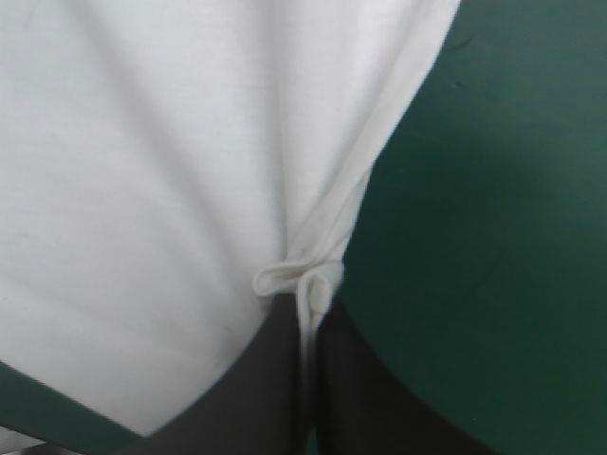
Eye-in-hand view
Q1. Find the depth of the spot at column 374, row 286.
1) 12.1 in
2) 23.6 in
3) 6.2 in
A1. 3

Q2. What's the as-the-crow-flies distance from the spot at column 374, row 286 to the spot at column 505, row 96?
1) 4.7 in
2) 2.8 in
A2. 2

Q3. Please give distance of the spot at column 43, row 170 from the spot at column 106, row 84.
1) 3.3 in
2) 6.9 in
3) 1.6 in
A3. 3

